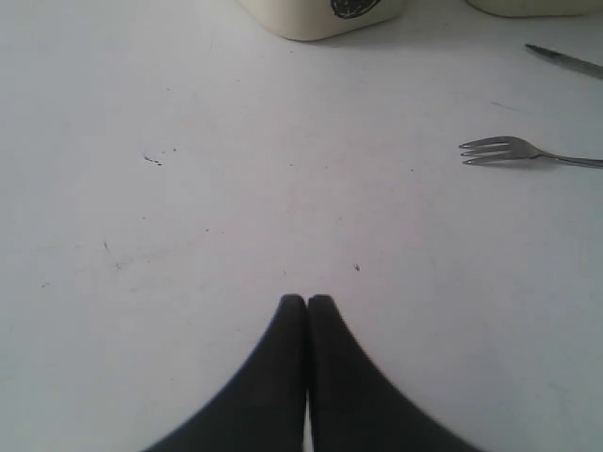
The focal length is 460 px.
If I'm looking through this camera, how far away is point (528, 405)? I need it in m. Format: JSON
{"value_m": 0.193}
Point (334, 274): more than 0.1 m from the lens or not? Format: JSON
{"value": true}
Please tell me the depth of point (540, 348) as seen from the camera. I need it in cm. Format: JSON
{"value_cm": 21.0}
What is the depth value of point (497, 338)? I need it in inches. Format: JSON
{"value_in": 8.4}
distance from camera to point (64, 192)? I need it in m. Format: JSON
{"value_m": 0.250}
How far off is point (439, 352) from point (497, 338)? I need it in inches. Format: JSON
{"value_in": 1.2}
